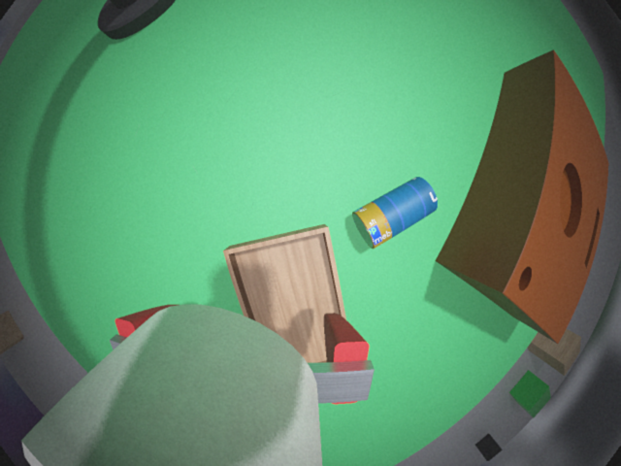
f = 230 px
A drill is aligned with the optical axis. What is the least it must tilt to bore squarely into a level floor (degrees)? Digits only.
10
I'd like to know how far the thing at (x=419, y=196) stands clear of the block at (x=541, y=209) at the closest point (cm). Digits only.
3
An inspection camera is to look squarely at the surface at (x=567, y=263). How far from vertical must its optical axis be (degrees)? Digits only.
0
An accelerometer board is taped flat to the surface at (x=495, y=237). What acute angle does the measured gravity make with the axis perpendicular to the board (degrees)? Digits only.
90
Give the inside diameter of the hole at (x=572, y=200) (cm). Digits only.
5
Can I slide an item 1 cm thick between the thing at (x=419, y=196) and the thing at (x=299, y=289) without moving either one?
Yes.
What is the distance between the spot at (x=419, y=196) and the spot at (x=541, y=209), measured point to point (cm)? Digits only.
8
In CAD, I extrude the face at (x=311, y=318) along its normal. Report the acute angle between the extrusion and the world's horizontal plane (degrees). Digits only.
90
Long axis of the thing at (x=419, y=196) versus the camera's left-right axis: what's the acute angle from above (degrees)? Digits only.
29
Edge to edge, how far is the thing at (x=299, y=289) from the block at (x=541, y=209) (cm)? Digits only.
8
